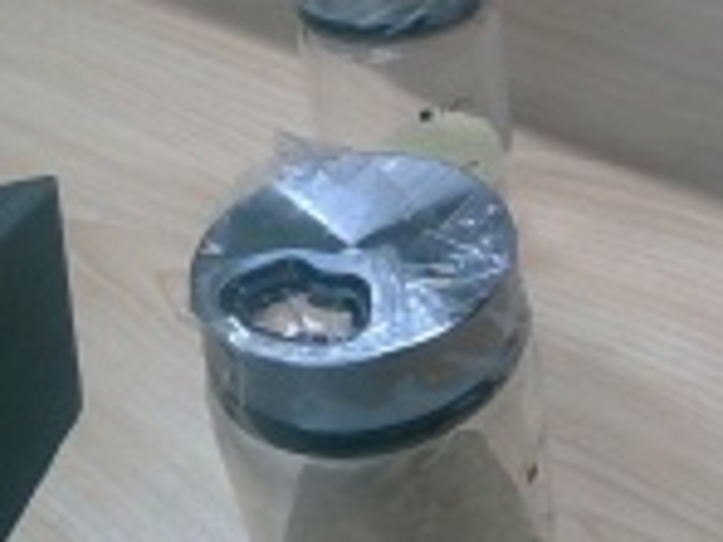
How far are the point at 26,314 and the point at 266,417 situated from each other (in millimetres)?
102

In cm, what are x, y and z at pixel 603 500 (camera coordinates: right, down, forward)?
(6.4, 6.0, 28.1)

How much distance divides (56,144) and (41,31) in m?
0.127

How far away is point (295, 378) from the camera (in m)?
0.182

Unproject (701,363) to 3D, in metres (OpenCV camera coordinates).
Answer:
(0.100, 0.027, 0.311)

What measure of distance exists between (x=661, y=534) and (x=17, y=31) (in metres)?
0.423

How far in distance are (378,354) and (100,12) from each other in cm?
42.9

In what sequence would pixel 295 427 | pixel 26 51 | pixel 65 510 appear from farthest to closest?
pixel 26 51 > pixel 65 510 > pixel 295 427

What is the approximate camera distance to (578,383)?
0.314 m

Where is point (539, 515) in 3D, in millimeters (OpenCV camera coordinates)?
(37, 50, 222)

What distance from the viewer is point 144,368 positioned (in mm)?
340

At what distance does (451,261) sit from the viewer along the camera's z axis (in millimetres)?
188

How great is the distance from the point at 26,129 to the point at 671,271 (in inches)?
10.90

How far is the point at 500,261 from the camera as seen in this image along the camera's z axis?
18.6 cm

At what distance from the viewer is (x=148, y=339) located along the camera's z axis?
1.148 feet

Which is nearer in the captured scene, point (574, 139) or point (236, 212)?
point (236, 212)

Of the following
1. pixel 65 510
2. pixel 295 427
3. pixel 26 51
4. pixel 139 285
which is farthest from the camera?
pixel 26 51

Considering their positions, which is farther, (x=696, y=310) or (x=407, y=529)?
(x=696, y=310)

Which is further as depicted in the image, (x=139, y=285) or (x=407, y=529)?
(x=139, y=285)

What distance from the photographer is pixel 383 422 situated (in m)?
0.185

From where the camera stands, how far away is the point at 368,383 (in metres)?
0.180

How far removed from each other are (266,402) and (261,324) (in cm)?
1.3

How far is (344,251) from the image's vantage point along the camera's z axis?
7.68 inches
